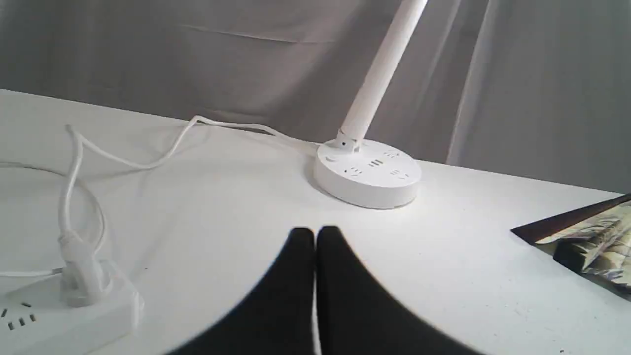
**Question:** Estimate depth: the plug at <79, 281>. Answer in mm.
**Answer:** 314 mm

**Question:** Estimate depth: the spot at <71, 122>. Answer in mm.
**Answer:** 666 mm

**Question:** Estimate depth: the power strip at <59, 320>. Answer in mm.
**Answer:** 301 mm

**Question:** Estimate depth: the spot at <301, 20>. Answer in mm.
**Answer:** 1446 mm

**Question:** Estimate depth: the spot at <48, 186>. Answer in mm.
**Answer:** 505 mm

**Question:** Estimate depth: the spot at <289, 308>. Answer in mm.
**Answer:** 76 mm

